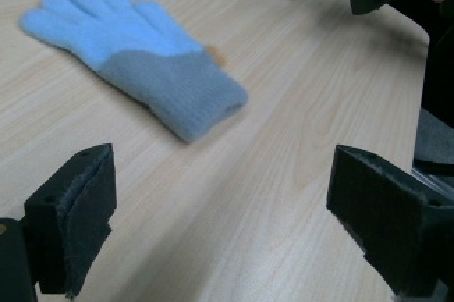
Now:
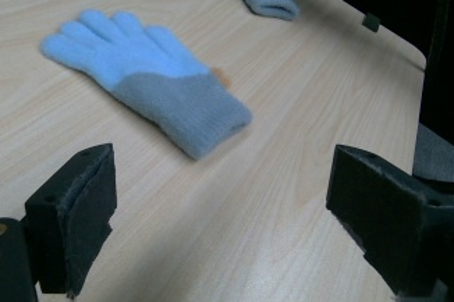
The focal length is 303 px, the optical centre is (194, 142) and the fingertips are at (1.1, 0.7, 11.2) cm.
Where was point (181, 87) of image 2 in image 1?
[173, 66]
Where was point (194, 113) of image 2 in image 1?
[186, 93]
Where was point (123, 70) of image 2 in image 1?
[109, 48]
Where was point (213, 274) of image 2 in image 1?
[207, 263]
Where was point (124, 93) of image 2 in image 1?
[111, 73]
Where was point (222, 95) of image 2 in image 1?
[216, 74]
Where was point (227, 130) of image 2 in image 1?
[222, 111]
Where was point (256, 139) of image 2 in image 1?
[253, 121]
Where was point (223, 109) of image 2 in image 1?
[217, 89]
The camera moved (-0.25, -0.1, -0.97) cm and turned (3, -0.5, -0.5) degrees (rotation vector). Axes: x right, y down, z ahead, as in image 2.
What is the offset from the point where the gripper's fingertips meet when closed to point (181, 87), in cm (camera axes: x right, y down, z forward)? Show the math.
Same point in image 1: (173, 66)
Lens distortion: small
Corrected for the turn = (173, 66) rotated by (-3, 0.5, 0.5) degrees = (176, 83)
Disparity in x = 176 - 181 = -5 px, too small to triangulate
Depth ≈ 18.5 cm
Right of the camera = (x - centre x) × depth / focal length = (181 - 194) × 18.5 / 303 = -0.8 cm
Down from the camera = (y - centre y) × depth / focal length = (87 - 142) × 18.5 / 303 = -3.4 cm
Offset = (right, down, depth) - fingertips = (-0.8, -3.4, 18.5) - (1.1, 0.7, 11.2) = (-1.9, -4.1, 7.3) cm
Would the fingertips close on that exact spot? no
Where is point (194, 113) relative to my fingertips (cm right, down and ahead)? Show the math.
Same point in image 1: (186, 93)
Lens distortion: small
Corrected for the turn = (186, 93) rotated by (-3, 0.5, 0.5) degrees = (189, 109)
Disparity in x = 189 - 194 = -5 px, too small to triangulate
Depth ≈ 17.1 cm
Right of the camera = (x - centre x) × depth / focal length = (194 - 194) × 17.1 / 303 = 0.0 cm
Down from the camera = (y - centre y) × depth / focal length = (113 - 142) × 17.1 / 303 = -1.6 cm
Offset = (right, down, depth) - fingertips = (0.0, -1.6, 17.1) - (1.1, 0.7, 11.2) = (-1.1, -2.3, 5.9) cm
Would the fingertips close on that exact spot? no
